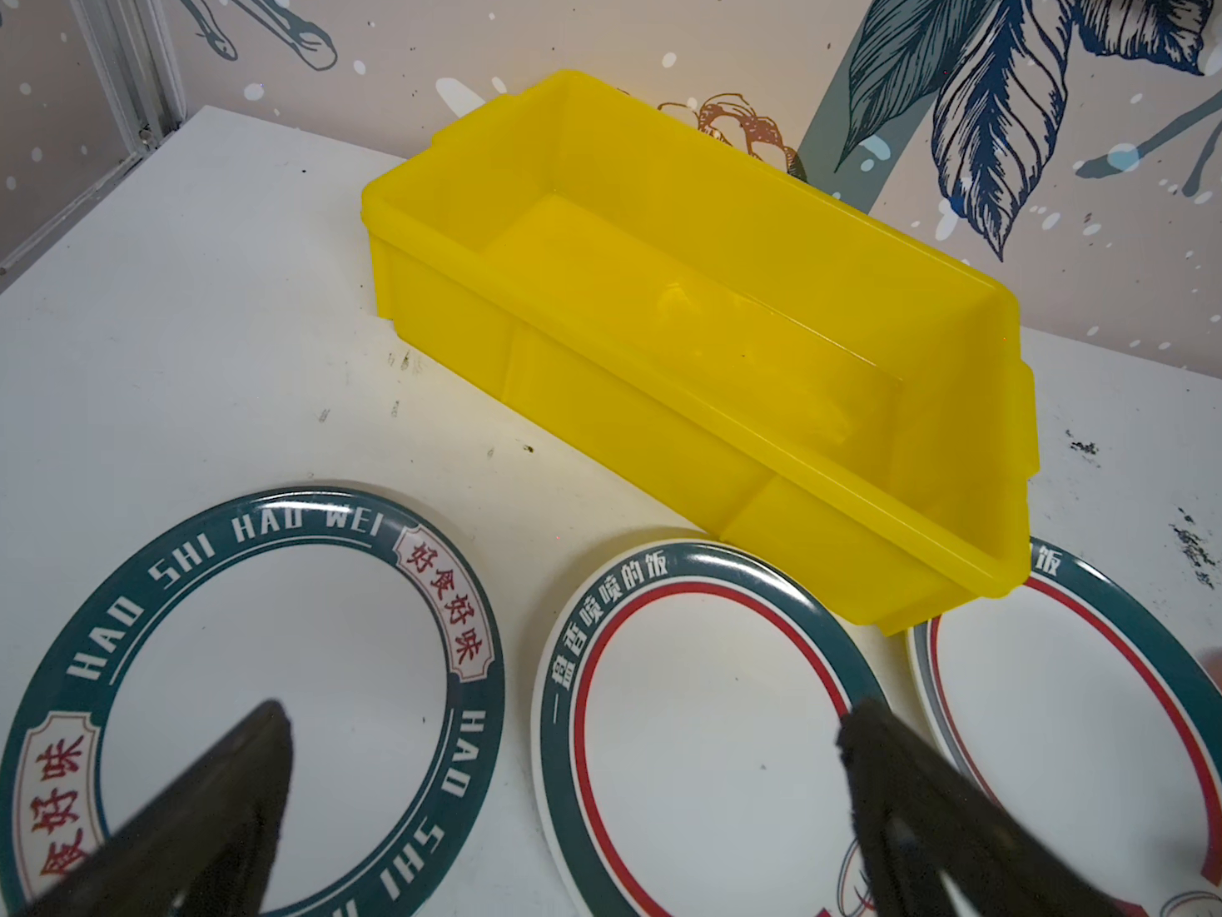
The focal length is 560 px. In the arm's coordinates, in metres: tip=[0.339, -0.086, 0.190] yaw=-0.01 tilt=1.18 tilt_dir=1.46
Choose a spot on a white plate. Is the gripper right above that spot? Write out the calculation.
White plate: at (702, 675)
Going straight down, the gripper lands at: (464, 836)
Gap right in the image ≈ 0.114 m
Gap up in the image ≈ 0.063 m
Image right, in the arm's axes = (cos(yaw), sin(yaw)) = (cos(-0.01), sin(-0.01)) = (1.000, -0.010)
Image up, in the arm's axes = (-sin(yaw), cos(yaw)) = (0.010, 1.000)
Move = gap right × image right + gap up × image up = 0.114 × (1.000, -0.010) + 0.063 × (0.010, 1.000) = (0.115, 0.062) m
Target = tip + move = (0.339, -0.086) + (0.115, 0.062) = (0.454, -0.024) m
Length of the move = √(0.115² + 0.062²) = 0.131 m
Lined up (within 0.02 m)? 0.131 ≥ 0.02, so no
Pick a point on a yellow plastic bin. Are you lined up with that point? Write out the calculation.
Yellow plastic bin: at (769, 356)
Going straight down, the gripper lands at: (464, 836)
Gap right in the image ≈ 0.206 m
Gap up in the image ≈ 0.284 m
Image right, in the arm's axes = (cos(yaw), sin(yaw)) = (cos(-0.01), sin(-0.01)) = (1.000, -0.010)
Image up, in the arm's axes = (-sin(yaw), cos(yaw)) = (0.010, 1.000)
Move = gap right × image right + gap up × image up = 0.206 × (1.000, -0.010) + 0.284 × (0.010, 1.000) = (0.209, 0.282) m
Target = tip + move = (0.339, -0.086) + (0.209, 0.282) = (0.548, 0.196) m
Length of the move = √(0.209² + 0.282²) = 0.351 m
Lined up (within 0.02 m)? 0.351 ≥ 0.02, so no
